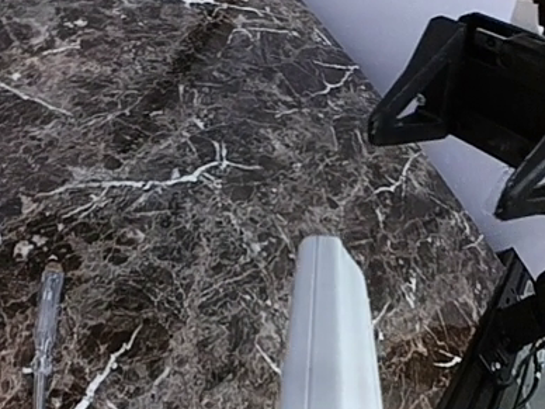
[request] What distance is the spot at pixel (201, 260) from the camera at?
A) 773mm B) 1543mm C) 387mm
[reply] C
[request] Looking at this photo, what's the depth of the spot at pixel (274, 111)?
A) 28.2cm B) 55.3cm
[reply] B
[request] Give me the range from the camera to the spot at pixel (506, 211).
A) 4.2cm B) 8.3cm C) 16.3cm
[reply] C
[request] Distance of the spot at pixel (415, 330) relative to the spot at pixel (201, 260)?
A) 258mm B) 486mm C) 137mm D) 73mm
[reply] A
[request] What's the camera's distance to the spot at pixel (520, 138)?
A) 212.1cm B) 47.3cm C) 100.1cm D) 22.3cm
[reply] D
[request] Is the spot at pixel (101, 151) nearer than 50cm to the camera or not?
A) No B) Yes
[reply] B
